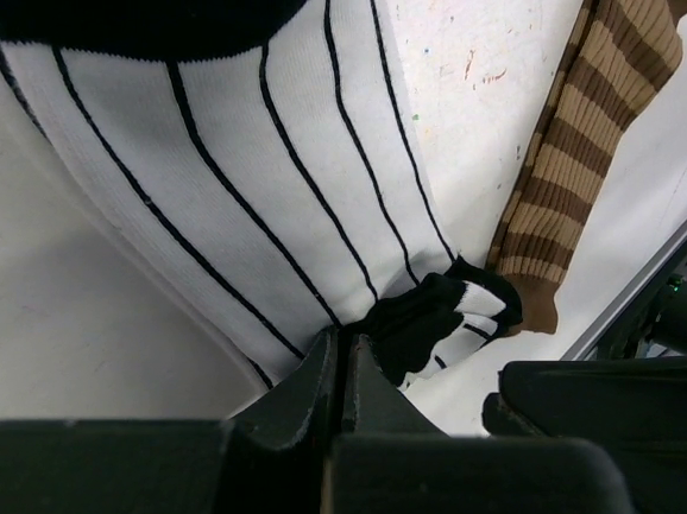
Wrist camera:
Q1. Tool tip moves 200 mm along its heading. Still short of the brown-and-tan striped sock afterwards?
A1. no

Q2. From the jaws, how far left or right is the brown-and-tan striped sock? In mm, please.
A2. right: 116 mm

